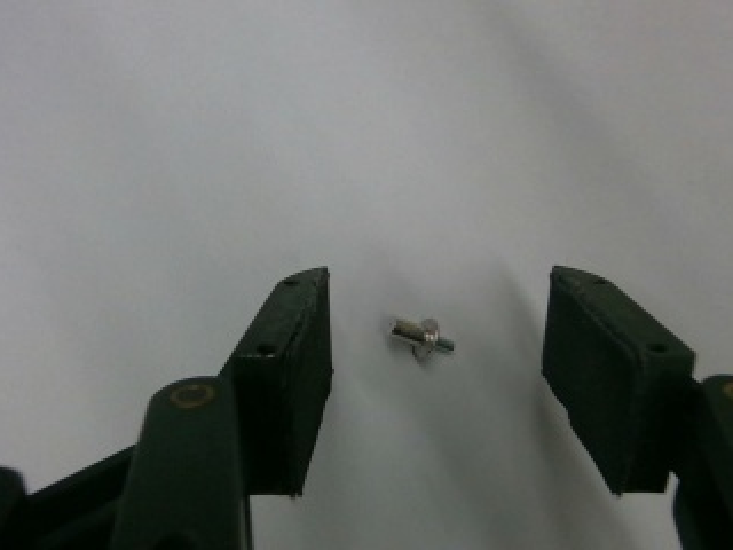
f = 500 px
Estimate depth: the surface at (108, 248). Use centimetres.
12.8 centimetres.
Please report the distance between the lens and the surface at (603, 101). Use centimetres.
12.6 centimetres.
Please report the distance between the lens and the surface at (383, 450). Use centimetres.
11.5 centimetres.
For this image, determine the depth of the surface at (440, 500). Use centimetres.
11.2 centimetres.
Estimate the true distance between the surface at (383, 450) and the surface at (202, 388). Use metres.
0.059 metres.
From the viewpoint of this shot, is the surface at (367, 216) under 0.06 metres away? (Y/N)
N.
